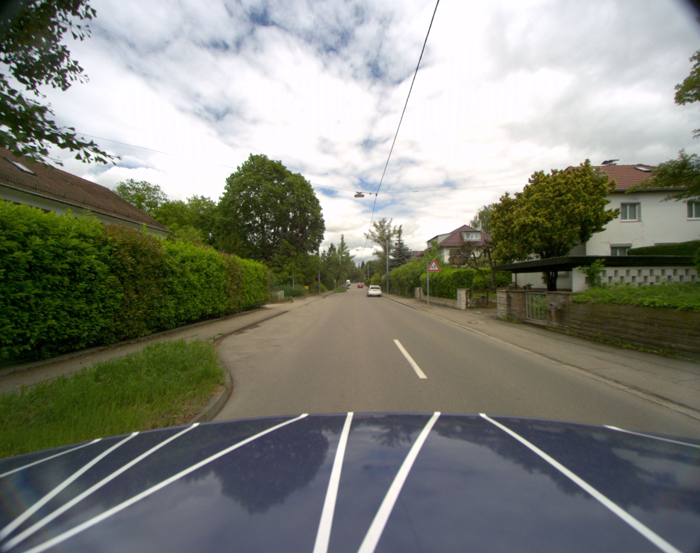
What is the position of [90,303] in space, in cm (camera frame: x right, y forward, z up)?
(-566, 563, -60)

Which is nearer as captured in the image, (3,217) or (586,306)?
(3,217)

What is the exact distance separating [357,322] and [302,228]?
35707 mm

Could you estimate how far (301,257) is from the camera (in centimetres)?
3543

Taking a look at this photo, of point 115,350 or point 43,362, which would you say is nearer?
point 43,362

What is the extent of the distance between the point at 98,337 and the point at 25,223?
269 cm

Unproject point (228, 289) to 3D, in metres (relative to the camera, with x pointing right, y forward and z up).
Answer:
(-5.48, 11.64, -0.61)

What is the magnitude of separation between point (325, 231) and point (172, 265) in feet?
100

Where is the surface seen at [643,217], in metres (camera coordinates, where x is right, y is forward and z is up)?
(17.53, 15.39, 3.52)

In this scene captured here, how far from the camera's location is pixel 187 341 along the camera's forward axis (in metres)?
7.49

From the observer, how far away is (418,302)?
21584 mm

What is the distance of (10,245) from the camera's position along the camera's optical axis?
175 inches

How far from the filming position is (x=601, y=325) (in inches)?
240

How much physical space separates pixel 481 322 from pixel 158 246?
12.0m

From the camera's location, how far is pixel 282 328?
1020cm

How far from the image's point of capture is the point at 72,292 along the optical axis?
5.29 meters

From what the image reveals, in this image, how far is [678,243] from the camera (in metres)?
15.3

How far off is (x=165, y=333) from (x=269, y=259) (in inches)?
1252

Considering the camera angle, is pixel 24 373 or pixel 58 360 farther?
pixel 58 360

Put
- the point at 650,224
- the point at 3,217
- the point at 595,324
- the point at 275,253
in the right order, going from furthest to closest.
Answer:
the point at 275,253
the point at 650,224
the point at 595,324
the point at 3,217

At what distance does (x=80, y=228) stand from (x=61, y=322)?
2399mm

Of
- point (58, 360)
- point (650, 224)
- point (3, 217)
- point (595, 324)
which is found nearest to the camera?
point (3, 217)

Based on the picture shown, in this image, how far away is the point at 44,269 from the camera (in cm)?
527
